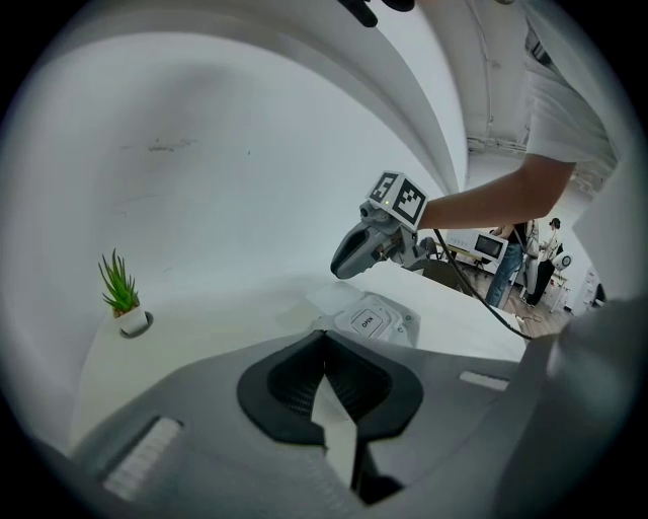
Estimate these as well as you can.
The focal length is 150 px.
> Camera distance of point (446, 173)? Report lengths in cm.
It's roughly 125.6 cm from the lens.
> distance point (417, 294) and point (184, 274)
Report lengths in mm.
It comes to 551 mm.
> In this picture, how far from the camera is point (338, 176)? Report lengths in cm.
Point (338, 176) sits about 44.8 cm away.
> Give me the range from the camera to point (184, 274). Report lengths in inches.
10.1 in.
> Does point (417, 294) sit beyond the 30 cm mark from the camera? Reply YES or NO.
YES
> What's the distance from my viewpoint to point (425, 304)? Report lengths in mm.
Depth: 318 mm.
